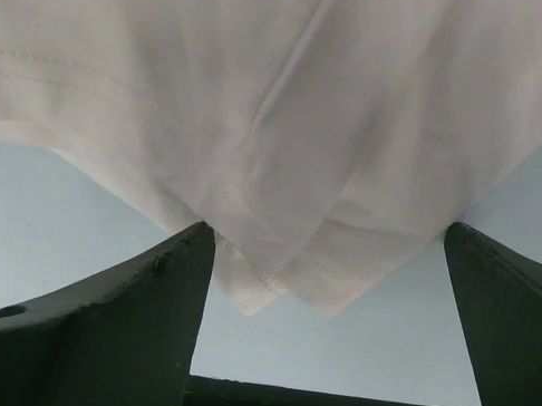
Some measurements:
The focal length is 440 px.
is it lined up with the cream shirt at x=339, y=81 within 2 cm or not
no
